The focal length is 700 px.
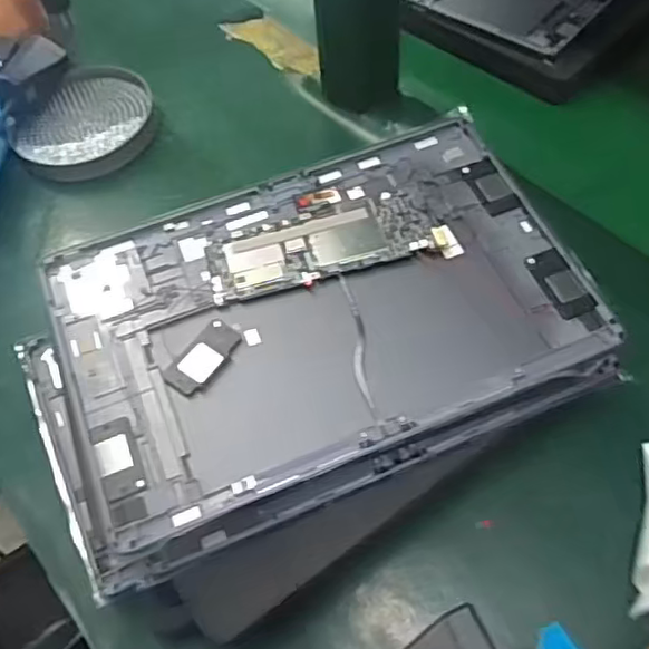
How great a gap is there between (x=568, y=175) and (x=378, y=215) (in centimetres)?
21.6

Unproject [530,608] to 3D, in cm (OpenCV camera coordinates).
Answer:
(10.0, 13.8, 33.8)

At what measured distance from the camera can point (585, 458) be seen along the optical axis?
0.372 meters

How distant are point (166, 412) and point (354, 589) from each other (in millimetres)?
136

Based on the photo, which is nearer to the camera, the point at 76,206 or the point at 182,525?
the point at 182,525

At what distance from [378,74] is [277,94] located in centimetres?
9.1

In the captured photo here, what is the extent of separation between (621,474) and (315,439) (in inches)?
6.59

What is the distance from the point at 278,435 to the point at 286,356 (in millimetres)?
41

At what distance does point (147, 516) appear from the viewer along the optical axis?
11.86 inches

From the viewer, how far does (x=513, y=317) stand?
35.0cm

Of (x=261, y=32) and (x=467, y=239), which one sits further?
(x=261, y=32)

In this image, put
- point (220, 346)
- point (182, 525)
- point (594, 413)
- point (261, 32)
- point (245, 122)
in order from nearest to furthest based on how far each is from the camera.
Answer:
point (182, 525) < point (220, 346) < point (594, 413) < point (245, 122) < point (261, 32)

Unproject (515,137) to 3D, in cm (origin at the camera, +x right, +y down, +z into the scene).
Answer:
(14.9, -14.6, 54.2)

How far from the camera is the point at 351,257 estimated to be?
0.364m

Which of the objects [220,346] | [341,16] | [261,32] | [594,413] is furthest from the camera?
[261,32]

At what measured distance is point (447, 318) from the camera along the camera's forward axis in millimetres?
352

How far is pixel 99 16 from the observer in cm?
65.8

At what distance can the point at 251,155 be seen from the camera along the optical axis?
54.0 centimetres

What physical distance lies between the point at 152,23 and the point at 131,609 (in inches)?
20.24

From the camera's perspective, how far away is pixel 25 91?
54.0cm

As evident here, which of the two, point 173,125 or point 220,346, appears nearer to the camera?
point 220,346

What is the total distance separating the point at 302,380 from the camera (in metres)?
0.338

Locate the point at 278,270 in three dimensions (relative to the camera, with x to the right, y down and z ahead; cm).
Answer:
(-2.4, -2.8, 36.3)
